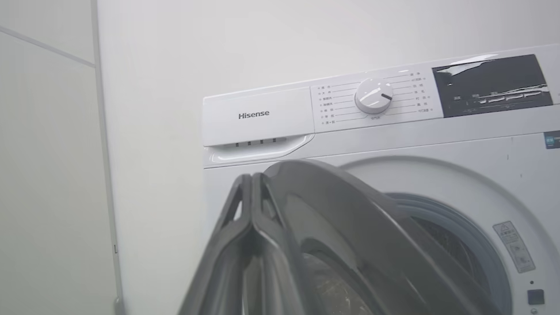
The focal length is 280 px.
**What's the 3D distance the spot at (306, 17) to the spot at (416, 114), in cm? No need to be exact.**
That's roughly 81cm.

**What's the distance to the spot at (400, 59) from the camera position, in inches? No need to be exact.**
Approximately 40in.

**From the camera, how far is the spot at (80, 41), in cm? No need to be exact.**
The spot at (80, 41) sits about 115cm away.

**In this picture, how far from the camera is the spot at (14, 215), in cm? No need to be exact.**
Somewhere near 79cm.

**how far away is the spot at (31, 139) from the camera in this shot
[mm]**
Its depth is about 874mm.

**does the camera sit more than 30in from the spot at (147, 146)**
Yes.

